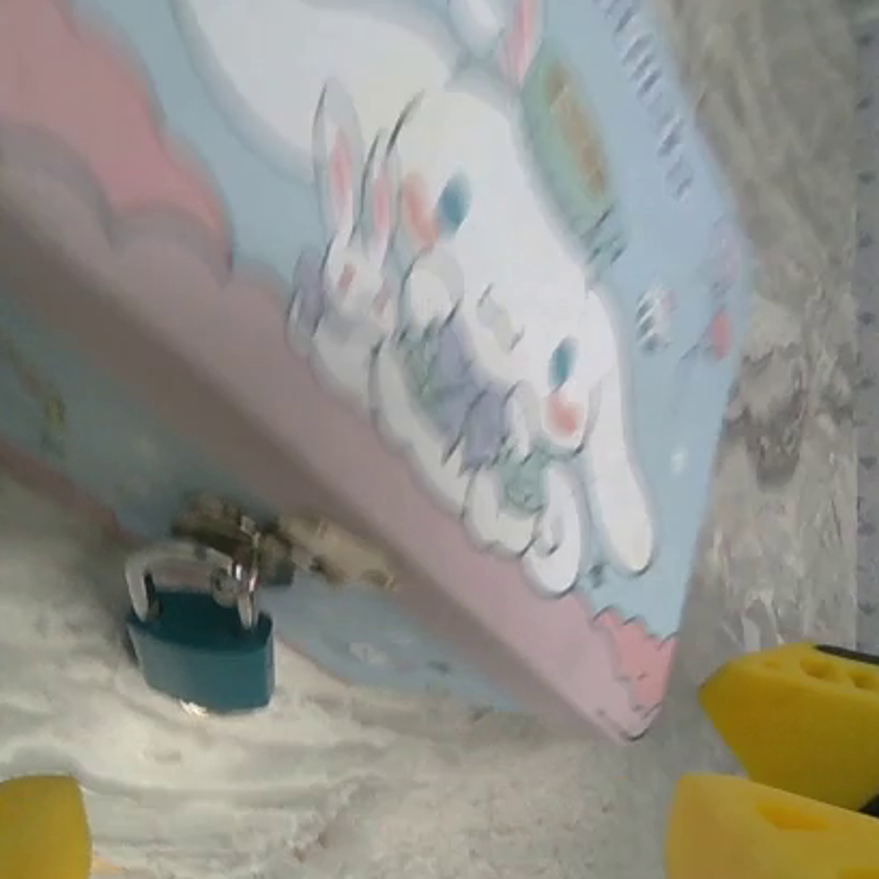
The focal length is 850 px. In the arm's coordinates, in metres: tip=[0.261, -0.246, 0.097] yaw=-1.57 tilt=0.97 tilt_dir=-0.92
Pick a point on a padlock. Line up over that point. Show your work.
Padlock: at (203, 635)
Where the gripper would land: (20, 731)
Error right in the picture ≈ 0.019 m
Error up in the picture ≈ 0.017 m
Picture right, in the arm's axes = (cos(yaw), sin(yaw)) = (cos(-1.57), sin(-1.57)) = (0.001, -1.000)
Picture up, in the arm's axes = (-sin(yaw), cos(yaw)) = (1.000, 0.001)
Move = error right × picture right + error up × picture up = 0.019 × (0.001, -1.000) + 0.017 × (1.000, 0.001) = (0.017, -0.019) m
Target = tip + move = (0.261, -0.246) + (0.017, -0.019) = (0.278, -0.265) m
Distance to move = √(0.017² + (-0.019)²) = 0.025 m
Lined up before moving (within 0.02 m)? 0.025 ≥ 0.02, so no
